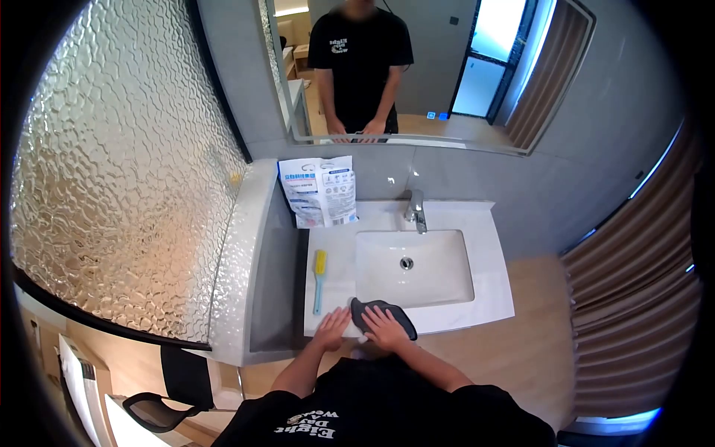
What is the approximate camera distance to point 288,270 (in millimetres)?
855

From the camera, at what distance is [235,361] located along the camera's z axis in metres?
0.38

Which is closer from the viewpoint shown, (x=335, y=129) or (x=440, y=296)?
(x=440, y=296)

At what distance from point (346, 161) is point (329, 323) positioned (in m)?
0.53

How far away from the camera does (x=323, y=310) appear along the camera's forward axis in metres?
0.73

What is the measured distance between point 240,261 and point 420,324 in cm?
63.3

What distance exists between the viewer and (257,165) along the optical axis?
0.65 m

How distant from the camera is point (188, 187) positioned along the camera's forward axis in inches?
14.75

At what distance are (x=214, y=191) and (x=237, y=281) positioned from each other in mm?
268

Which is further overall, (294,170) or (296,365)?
(294,170)

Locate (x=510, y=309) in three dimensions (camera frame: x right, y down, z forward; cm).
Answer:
(58.9, 33.4, 71.3)

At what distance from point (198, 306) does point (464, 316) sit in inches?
32.44

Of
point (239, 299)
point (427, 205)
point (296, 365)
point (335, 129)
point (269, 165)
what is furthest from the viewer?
point (335, 129)

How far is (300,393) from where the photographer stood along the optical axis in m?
0.34

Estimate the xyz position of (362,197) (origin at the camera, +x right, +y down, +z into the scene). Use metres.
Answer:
(0.008, -0.104, 0.881)

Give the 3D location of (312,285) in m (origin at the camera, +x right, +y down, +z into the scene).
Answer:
(-0.170, 0.215, 0.778)

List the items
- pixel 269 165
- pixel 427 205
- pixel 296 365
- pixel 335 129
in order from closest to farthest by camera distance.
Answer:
pixel 296 365
pixel 269 165
pixel 427 205
pixel 335 129

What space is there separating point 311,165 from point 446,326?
2.368 ft

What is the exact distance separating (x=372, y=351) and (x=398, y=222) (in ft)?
3.10

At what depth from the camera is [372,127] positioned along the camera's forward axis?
3.617 feet

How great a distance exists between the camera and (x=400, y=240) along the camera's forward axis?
3.045 ft

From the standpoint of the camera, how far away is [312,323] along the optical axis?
2.305 ft

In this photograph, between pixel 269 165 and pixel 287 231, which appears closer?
pixel 269 165
